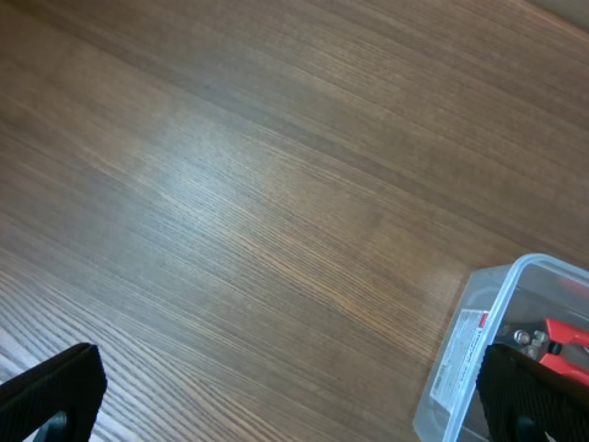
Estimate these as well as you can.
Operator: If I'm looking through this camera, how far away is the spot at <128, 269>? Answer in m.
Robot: Approximately 0.39 m.
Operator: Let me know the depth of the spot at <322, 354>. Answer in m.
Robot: Approximately 0.37 m.
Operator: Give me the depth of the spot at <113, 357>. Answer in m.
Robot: Approximately 0.37 m.
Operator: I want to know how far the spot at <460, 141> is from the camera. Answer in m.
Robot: Approximately 0.40 m.
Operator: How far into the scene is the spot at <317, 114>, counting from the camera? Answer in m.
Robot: Approximately 0.41 m.
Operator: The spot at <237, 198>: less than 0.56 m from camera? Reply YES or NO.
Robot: YES.
